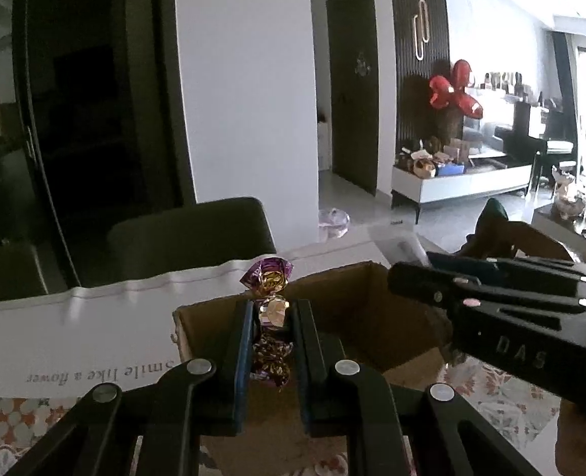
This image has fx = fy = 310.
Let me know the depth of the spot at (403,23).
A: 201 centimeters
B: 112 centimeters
A
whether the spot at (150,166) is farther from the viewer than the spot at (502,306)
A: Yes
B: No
A
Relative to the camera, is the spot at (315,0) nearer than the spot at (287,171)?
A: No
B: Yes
A
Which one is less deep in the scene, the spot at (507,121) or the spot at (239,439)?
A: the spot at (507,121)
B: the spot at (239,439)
B
